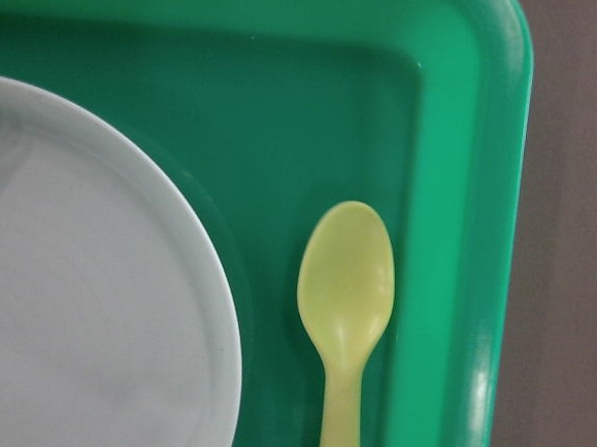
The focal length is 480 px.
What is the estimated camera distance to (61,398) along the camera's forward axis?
0.550 feet

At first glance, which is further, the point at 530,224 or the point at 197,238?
the point at 530,224

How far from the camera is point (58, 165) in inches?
6.41

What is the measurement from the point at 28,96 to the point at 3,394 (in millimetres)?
104

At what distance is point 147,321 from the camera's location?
6.53 inches

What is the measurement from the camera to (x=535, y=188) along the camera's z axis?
17.6cm

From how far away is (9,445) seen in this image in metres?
0.169

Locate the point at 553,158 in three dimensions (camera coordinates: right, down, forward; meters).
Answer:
(0.093, -0.024, 0.175)

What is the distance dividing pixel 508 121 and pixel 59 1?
0.502 feet

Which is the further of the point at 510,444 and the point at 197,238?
the point at 510,444

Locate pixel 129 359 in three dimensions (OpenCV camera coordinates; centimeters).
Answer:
(-5.9, 4.8, 16.7)

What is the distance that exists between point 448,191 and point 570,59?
0.068 m

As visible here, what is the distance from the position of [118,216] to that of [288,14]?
8.8cm

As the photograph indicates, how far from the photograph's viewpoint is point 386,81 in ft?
0.558

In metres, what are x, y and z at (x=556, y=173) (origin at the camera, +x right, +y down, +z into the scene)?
(0.095, -0.018, 0.175)

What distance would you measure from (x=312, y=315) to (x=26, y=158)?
0.111m

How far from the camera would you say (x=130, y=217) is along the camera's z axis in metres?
0.163

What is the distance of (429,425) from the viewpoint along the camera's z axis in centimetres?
16.8

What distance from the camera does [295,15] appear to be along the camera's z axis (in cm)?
15.7

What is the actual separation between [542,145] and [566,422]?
0.105 m
